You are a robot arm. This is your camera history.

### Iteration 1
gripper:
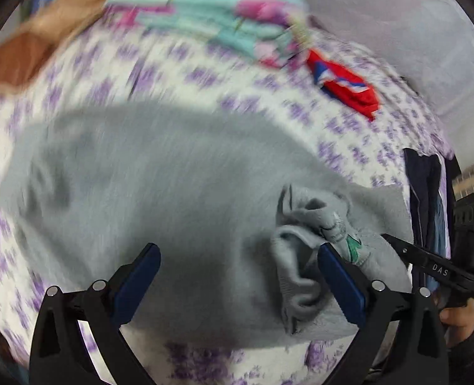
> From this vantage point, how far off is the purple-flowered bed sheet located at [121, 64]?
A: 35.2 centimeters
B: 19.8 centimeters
B
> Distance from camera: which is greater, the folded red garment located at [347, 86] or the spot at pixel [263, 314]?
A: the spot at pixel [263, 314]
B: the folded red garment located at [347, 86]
B
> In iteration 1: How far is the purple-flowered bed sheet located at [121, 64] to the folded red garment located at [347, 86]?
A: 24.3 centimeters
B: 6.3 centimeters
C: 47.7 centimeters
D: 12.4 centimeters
C
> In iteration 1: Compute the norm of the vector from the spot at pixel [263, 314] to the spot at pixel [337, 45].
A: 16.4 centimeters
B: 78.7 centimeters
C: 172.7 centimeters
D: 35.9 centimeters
B

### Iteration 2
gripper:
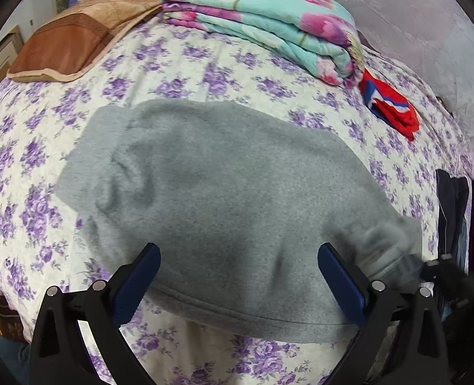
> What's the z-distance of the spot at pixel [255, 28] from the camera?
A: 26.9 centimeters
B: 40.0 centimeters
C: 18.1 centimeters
A
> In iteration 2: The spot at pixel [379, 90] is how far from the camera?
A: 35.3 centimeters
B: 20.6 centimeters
A
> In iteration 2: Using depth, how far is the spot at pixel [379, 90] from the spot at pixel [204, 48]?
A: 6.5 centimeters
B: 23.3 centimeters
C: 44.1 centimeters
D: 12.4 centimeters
C
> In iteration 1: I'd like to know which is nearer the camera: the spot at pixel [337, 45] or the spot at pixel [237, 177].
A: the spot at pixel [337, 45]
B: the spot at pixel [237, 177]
B
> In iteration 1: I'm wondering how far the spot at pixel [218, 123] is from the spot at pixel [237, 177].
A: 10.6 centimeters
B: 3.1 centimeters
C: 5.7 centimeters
C
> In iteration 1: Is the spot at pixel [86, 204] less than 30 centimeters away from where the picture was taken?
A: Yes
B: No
A
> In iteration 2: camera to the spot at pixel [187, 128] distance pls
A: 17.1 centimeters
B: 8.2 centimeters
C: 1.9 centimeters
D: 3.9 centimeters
A
